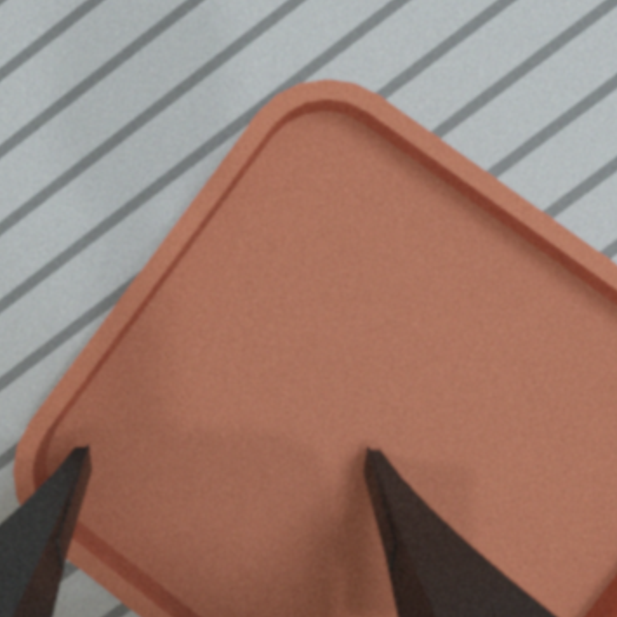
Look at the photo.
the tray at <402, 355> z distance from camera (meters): 0.158
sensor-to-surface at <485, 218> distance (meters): 0.159
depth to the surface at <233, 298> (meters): 0.156
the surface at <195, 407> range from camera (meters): 0.155
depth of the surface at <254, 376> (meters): 0.156
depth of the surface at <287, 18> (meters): 0.160
